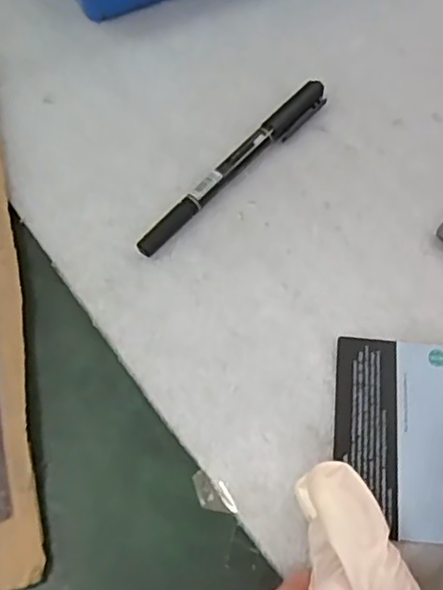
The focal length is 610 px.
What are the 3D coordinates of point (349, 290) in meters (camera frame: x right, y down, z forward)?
(0.063, -0.002, 0.296)

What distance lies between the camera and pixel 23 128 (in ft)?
1.099

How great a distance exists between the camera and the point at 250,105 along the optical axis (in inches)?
13.64

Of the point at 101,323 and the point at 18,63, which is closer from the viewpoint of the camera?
the point at 101,323

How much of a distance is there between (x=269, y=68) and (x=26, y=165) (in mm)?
150

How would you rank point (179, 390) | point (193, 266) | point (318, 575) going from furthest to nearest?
point (193, 266), point (179, 390), point (318, 575)

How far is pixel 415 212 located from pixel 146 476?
185 mm

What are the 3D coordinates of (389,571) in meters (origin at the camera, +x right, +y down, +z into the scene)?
(0.056, 0.092, 0.203)

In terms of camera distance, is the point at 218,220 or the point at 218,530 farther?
the point at 218,220

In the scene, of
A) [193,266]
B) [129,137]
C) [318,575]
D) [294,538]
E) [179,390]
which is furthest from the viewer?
[129,137]

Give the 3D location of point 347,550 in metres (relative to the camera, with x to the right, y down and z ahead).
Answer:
(0.043, 0.087, 0.210)

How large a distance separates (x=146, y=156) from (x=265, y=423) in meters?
0.159

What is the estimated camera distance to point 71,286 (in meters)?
0.301

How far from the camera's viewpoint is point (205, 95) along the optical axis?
35.1 cm

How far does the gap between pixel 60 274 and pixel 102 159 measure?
0.229 ft

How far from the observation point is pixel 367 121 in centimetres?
34.0

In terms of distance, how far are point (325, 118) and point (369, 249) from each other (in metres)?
0.085

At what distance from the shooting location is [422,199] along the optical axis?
0.317 metres

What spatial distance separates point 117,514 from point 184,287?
0.105 metres

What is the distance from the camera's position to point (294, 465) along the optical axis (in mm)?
261

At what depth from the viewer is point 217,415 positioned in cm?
27.0

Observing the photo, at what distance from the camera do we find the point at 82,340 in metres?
0.290

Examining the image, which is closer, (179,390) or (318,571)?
(318,571)
